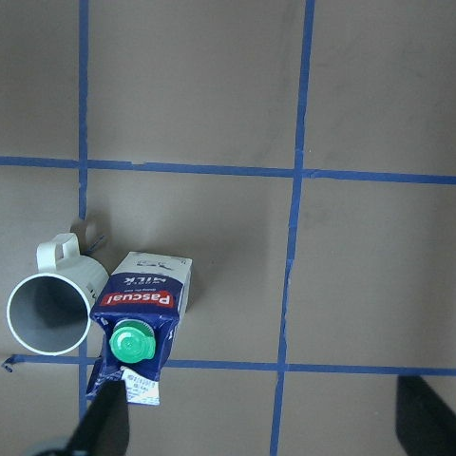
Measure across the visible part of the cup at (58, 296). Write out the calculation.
Physical size ≈ 11.3 cm
Edge pixels: (28, 349), (83, 255)
Size in pixels = sqrt((83 - 28)^2 + (349 - 255)^2) = 109 px
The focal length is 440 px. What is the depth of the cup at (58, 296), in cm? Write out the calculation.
Depth = focal length * physical size / size in pixels = 440 * 11.3 / 109 = 45.6 cm
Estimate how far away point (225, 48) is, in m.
0.482
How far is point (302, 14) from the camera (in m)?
0.478
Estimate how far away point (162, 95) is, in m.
0.489
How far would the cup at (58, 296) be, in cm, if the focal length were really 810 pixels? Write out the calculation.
Depth = focal length * physical size / size in pixels = 810 * 11.3 / 109 = 84.0 cm
